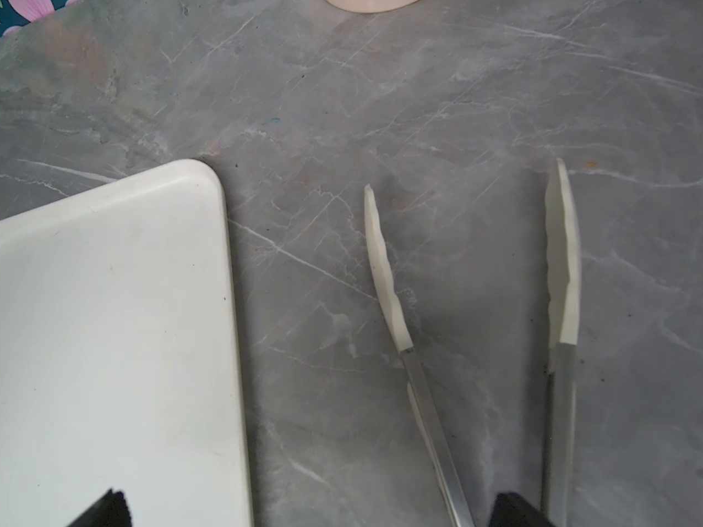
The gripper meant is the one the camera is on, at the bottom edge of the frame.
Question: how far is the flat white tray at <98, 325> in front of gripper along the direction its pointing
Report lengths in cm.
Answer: About 16.0 centimetres

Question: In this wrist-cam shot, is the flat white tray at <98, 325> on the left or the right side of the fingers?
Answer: Left

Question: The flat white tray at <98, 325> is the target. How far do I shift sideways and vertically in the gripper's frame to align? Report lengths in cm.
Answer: 14.1 centimetres left; 4.1 centimetres down

